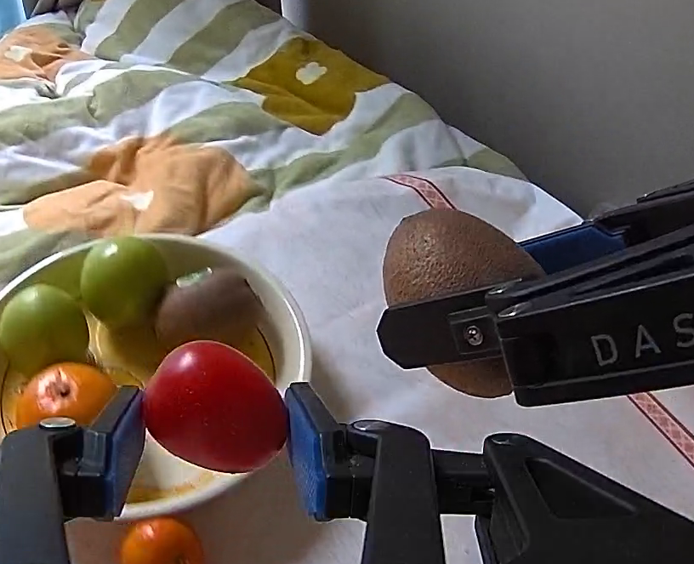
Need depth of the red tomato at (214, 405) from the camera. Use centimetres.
I'd estimate 13.4 centimetres.
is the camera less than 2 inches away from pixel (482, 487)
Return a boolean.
false
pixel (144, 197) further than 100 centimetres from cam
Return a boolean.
false
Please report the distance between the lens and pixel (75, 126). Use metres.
0.812 metres or so.
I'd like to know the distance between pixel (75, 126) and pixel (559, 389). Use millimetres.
Just about 847 millimetres.
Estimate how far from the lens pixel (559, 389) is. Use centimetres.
11.4 centimetres.
